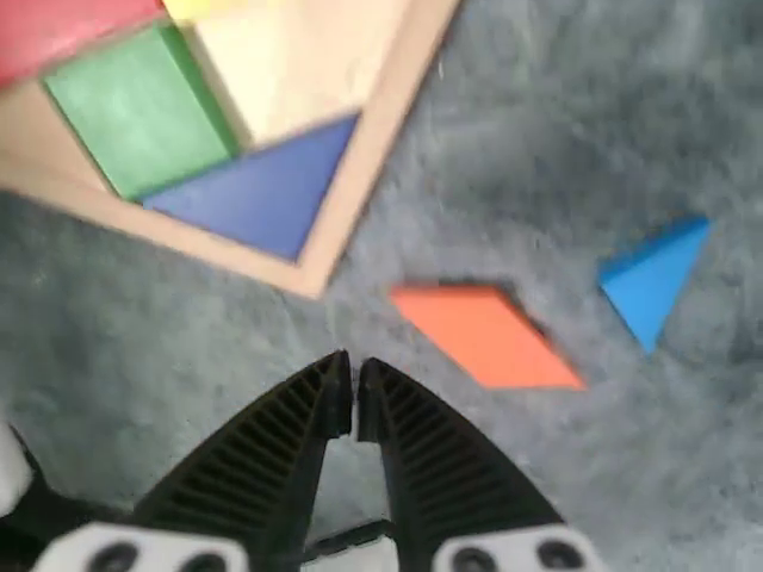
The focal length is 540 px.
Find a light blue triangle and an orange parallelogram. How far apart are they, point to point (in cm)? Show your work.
Light blue triangle: at (653, 280), depth ≈ 16.3 cm
Orange parallelogram: at (487, 335), depth ≈ 17.3 cm
Gap in the image plane ≈ 5.2 cm
Depth gap = 17.3 - 16.3 = 1.0 cm
Distance = √(gap in the image plane² + depth gap²) = √(5.2² + 1.0²) = 5.3 cm
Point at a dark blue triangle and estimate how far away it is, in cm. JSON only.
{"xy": [268, 196], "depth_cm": 15.2}
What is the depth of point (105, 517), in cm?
23.3
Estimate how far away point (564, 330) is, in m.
0.18
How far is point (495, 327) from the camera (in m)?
0.17
